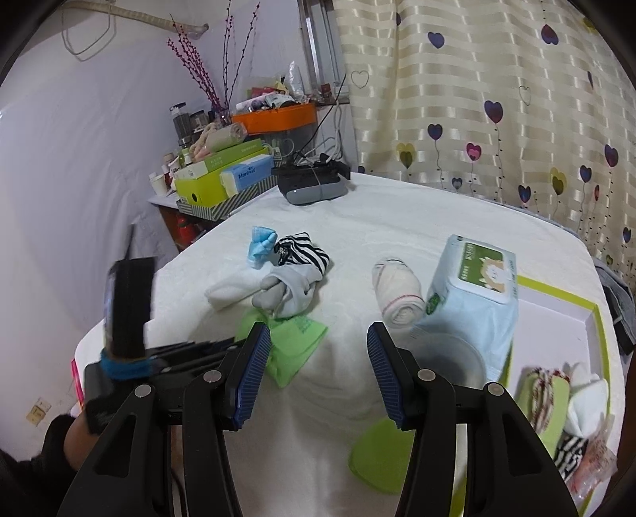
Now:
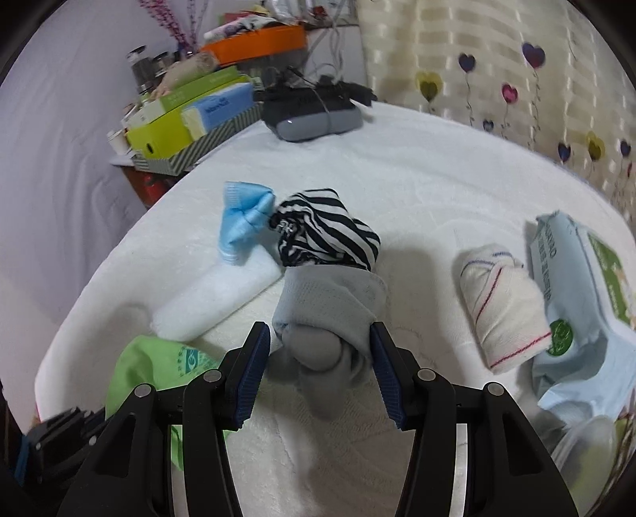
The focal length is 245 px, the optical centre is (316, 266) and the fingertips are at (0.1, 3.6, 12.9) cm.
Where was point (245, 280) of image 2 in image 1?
[258, 276]
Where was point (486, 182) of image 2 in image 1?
[421, 227]
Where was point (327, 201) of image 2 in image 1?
[303, 238]
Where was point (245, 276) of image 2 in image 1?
[259, 274]
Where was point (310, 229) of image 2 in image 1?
[293, 252]
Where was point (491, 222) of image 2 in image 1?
[412, 251]
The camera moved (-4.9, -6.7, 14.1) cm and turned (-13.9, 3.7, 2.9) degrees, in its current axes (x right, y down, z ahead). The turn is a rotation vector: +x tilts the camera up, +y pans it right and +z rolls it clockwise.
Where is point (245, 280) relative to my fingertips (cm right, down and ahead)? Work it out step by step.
Same point in image 1: (258, 276)
Lens distortion: small
Corrected for the turn = (258, 276) rotated by (13.9, -3.7, -2.9) degrees = (239, 219)
Disparity in y = 219 − 280 = -61 px
Pixels from centre = 219 − 266 = -47 px
Depth = (focal length × move down − pixels from centre × move ahead) ÷ disparity = (245 × (-6.7) − (-47) × 14.1) ÷ (-61) = (-1641.5 − (-662.7)) ÷ (-61) = -978.8 ÷ (-61) = 16.0 cm
Right of the camera ≈ -4.8 cm
Down from the camera ≈ 0.9 cm
Offset = (right, down, depth) − fingertips = (-4.8, 0.9, 16.0) − (0.1, 3.6, 12.9) = (-4.9, -2.7, 3.1) cm
Between the fingers? no
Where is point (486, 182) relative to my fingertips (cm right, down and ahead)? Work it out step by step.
Same point in image 1: (421, 227)
Lens distortion: too large to triangulate
Estimated depth ≈ 21.8 cm
Right of the camera ≈ 19.4 cm
Down from the camera ≈ -9.6 cm
Offset = (right, down, depth) − fingertips = (19.4, -9.6, 21.8) − (0.1, 3.6, 12.9) = (19.3, -13.2, 8.9) cm
Between the fingers? no
